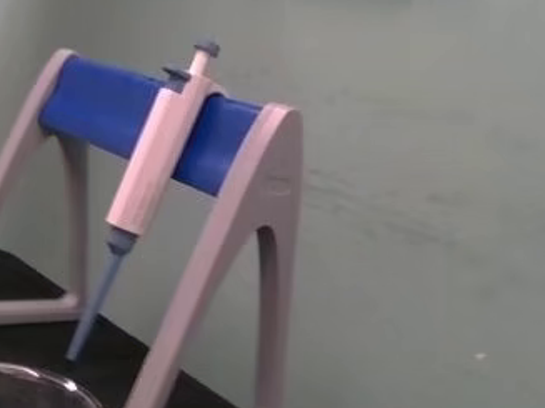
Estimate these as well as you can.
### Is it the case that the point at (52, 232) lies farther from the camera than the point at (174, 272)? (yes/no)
Yes

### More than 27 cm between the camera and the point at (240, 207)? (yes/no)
Yes

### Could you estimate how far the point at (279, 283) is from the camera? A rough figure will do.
47 cm

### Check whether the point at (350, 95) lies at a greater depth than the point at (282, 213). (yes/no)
Yes

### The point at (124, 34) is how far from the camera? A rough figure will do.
115 cm

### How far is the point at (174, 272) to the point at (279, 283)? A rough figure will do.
60 cm

